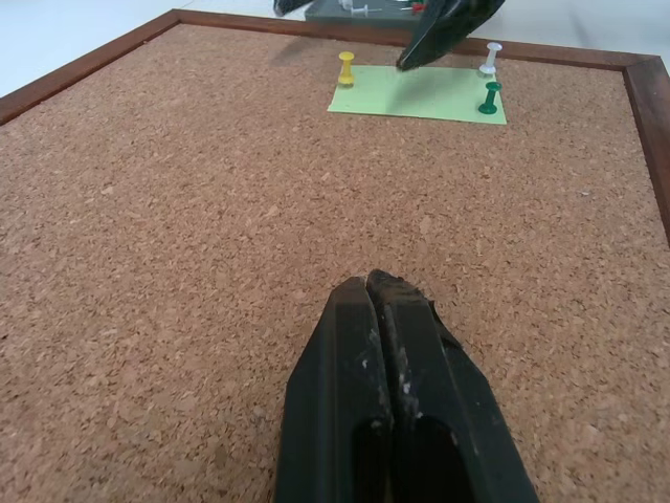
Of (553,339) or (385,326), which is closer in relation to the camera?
(385,326)

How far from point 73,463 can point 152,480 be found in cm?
1.7

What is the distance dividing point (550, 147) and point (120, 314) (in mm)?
159

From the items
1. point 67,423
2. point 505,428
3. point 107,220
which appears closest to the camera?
point 505,428

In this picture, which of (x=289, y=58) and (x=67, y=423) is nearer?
(x=67, y=423)

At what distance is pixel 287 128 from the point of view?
0.559ft

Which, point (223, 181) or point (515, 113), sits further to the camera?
point (515, 113)

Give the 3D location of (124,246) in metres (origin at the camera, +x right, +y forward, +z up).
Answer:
(-0.064, 0.125, 0.002)

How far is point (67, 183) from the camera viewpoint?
148mm

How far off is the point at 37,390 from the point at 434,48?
0.173 metres

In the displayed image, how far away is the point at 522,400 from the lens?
9.1 cm

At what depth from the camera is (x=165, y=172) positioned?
0.495ft

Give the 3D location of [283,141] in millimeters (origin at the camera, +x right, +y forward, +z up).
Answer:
(-21, 164, 44)

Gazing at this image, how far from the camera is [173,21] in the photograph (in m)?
0.265

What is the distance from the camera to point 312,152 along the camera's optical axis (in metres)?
0.158

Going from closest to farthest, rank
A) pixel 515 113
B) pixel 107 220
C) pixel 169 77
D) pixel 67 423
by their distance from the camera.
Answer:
pixel 67 423, pixel 107 220, pixel 515 113, pixel 169 77

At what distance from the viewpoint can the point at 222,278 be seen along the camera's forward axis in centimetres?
11.6

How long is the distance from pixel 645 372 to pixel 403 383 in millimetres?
70

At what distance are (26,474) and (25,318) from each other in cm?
4.3

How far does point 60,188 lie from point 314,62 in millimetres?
137

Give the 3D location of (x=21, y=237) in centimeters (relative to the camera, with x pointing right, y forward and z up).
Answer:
(-10.0, 12.9, 0.5)

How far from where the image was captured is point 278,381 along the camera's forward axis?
0.095 metres

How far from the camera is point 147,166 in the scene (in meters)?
0.154
